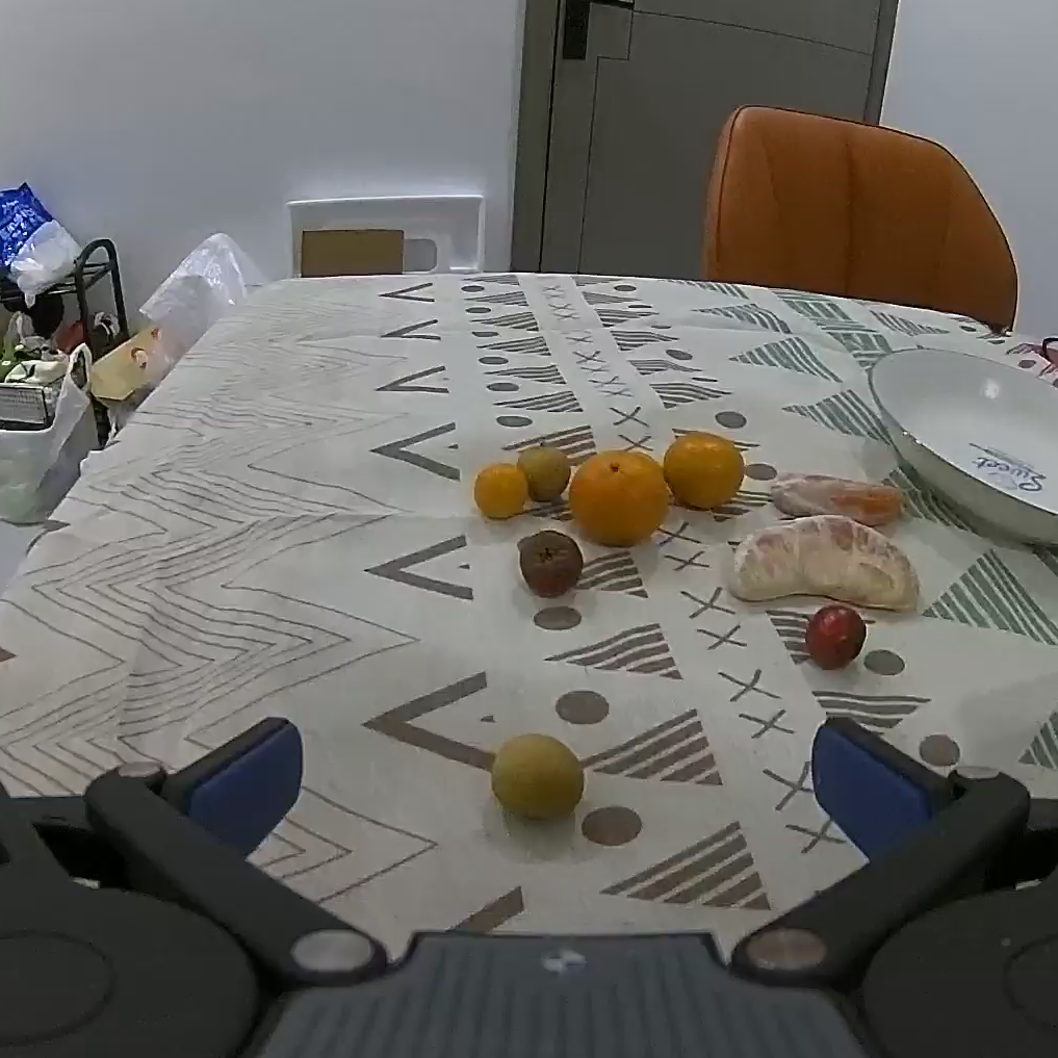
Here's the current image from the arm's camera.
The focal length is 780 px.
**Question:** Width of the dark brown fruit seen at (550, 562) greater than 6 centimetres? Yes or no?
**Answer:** No

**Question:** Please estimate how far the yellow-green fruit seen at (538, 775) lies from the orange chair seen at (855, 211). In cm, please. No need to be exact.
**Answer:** 91 centimetres

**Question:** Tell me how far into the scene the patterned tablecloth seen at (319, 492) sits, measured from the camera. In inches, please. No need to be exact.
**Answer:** 14 inches

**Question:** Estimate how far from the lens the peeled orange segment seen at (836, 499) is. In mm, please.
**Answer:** 356 millimetres

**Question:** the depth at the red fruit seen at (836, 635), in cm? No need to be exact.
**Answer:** 28 centimetres

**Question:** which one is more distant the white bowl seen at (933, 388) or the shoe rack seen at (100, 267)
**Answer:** The shoe rack

